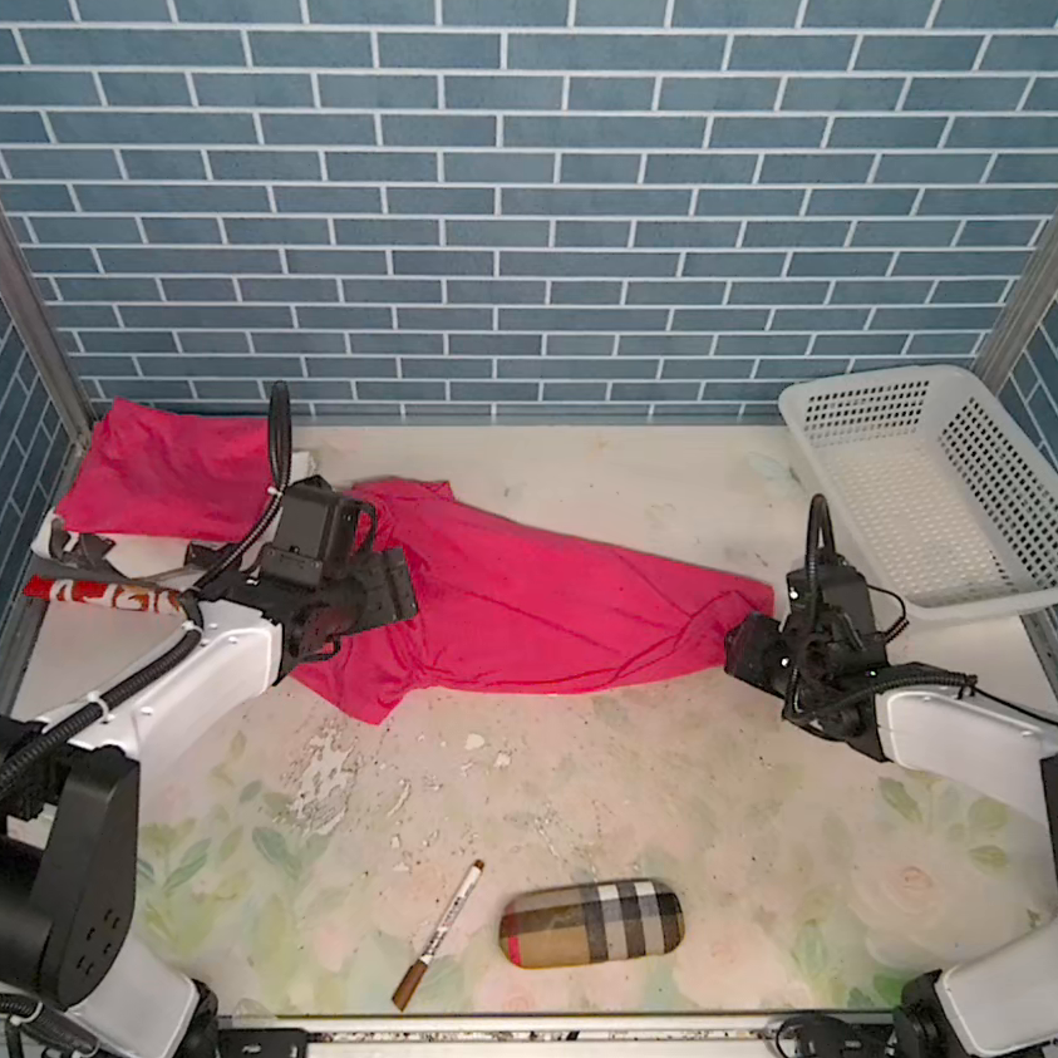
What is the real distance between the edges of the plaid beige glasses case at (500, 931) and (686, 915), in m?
0.165
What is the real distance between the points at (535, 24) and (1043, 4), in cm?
47.8
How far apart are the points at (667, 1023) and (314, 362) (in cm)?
83.9
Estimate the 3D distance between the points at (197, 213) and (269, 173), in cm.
10.0
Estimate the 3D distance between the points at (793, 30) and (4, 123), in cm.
79.2
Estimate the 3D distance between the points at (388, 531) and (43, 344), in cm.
49.0
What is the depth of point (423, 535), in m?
1.076
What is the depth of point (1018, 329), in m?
1.144
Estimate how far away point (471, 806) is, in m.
0.907
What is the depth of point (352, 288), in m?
1.106
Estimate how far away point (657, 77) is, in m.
0.913
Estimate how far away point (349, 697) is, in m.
0.965
